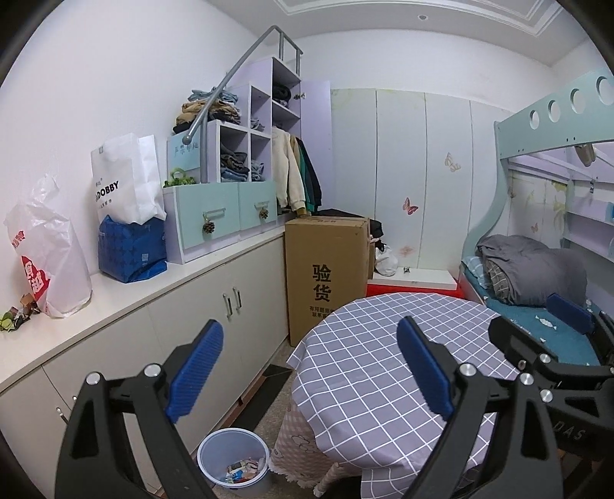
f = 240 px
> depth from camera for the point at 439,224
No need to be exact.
1.7 m
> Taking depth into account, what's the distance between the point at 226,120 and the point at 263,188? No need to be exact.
0.4 m
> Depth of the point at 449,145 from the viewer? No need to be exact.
1.5 m
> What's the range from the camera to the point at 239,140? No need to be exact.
1.1 m
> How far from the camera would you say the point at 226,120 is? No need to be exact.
0.9 m
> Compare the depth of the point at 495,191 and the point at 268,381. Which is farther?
The point at 495,191
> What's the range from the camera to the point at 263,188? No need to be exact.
1.3 m
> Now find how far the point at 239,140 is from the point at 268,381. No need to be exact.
1.3 m
